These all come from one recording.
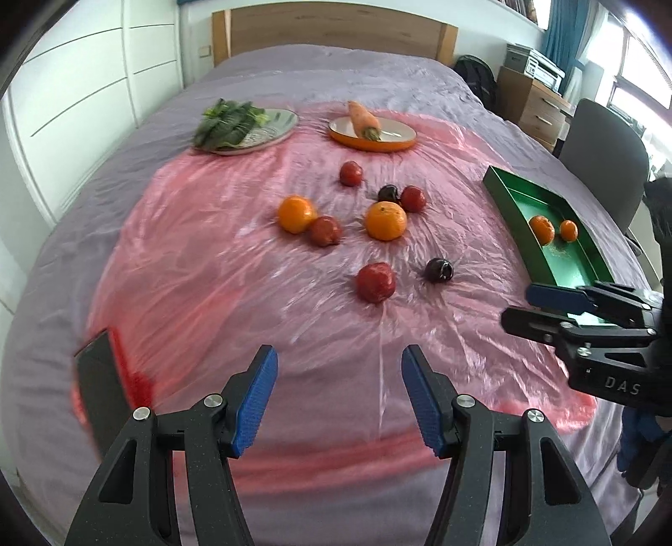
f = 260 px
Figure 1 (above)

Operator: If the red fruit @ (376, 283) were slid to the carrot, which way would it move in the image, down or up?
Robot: up
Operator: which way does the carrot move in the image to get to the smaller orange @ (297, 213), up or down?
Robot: down
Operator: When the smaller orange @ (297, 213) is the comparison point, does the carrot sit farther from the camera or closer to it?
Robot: farther
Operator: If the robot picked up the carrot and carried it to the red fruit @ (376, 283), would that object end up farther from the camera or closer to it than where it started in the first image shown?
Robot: closer
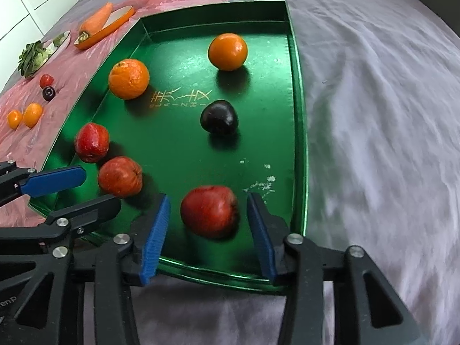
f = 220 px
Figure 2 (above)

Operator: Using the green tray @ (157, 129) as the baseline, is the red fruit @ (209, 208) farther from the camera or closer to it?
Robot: closer
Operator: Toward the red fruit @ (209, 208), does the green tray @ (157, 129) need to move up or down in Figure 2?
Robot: down
